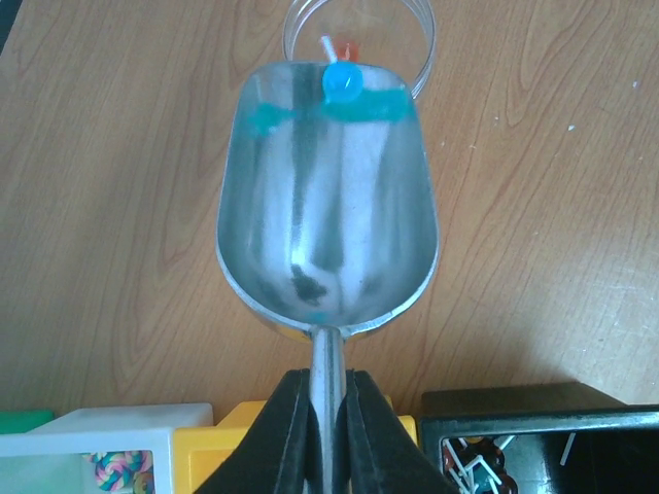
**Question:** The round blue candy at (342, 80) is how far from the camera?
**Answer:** about 0.136 m

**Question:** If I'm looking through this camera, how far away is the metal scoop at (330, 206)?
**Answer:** about 0.117 m

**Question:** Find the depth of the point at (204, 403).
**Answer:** about 0.274 m

